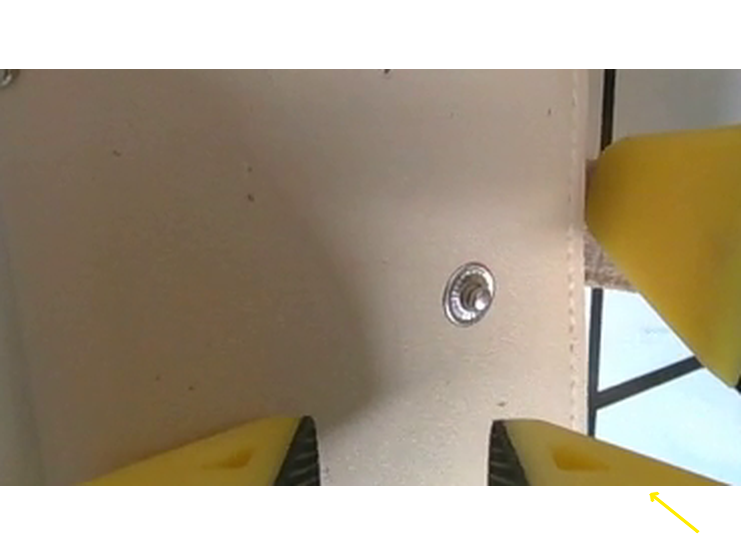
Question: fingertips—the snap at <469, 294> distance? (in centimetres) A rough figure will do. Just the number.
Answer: 3

